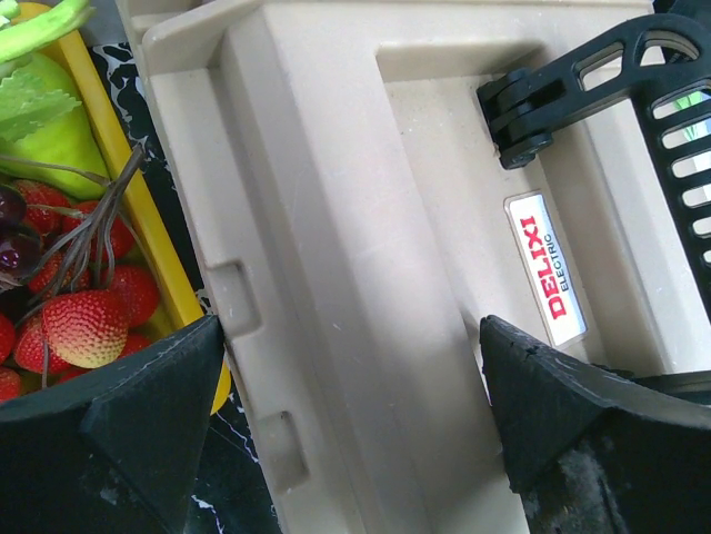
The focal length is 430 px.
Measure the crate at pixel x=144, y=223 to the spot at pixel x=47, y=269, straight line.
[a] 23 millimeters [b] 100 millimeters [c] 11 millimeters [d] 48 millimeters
d
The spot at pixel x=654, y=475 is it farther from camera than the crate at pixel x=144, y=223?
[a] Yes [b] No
b
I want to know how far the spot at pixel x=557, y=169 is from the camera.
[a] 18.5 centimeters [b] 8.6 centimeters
a
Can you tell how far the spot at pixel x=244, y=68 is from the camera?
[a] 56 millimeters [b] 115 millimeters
b
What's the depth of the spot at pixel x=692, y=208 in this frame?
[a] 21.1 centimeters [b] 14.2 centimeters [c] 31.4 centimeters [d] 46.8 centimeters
b
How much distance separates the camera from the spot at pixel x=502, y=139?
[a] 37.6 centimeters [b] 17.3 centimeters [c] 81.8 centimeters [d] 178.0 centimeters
b
